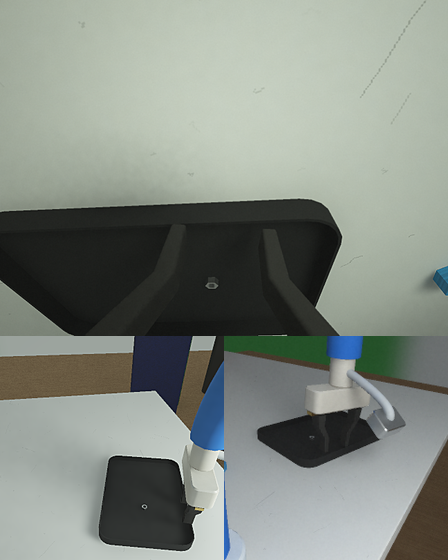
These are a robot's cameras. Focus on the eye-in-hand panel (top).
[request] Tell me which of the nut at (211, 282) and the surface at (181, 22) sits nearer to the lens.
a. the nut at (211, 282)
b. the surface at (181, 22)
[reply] b.
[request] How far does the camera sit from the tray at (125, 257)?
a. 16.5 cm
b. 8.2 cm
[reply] a.
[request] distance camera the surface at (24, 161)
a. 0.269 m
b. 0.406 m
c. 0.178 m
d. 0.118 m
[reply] d.
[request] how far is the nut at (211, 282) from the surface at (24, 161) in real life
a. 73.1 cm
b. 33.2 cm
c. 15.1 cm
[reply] c.
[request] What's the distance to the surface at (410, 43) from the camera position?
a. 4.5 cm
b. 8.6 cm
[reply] b.
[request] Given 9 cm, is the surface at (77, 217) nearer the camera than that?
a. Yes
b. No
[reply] b.
